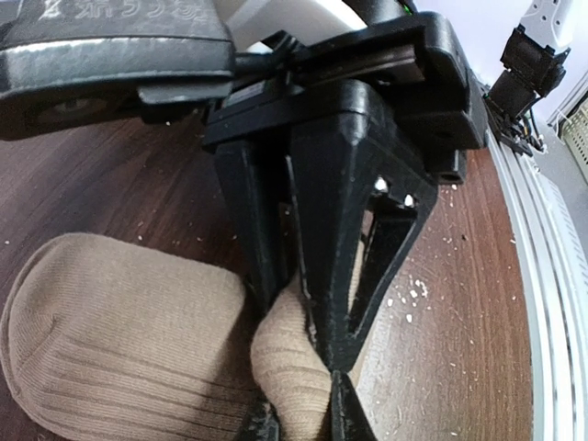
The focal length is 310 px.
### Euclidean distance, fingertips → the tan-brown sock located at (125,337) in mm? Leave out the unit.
71

